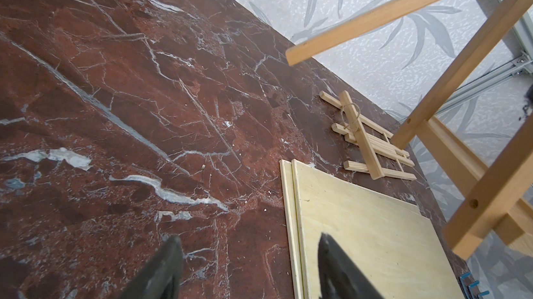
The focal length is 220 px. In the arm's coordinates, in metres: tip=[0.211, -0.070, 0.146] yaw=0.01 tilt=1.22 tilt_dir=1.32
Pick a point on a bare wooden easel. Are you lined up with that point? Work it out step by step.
Bare wooden easel: pixel (494, 208)
Going straight down, the gripper lands at: (154, 275)
Offset right in the picture ≈ 0.189 m
Offset up in the picture ≈ 0.035 m
Picture right, in the arm's axes = (cos(yaw), sin(yaw)) = (cos(0.01), sin(0.01)) = (1.000, 0.010)
Picture up, in the arm's axes = (-sin(yaw), cos(yaw)) = (-0.010, 1.000)
Move = offset right * picture right + offset up * picture up = 0.189 * (1.000, 0.010) + 0.035 * (-0.010, 1.000) = (0.189, 0.037) m
Target = tip + move = (0.211, -0.070) + (0.189, 0.037) = (0.400, -0.033) m
Length of the move = sqrt(0.189^2 + 0.037^2) = 0.193 m
Lined up (within 0.02 m)? 0.193 >= 0.02, so no
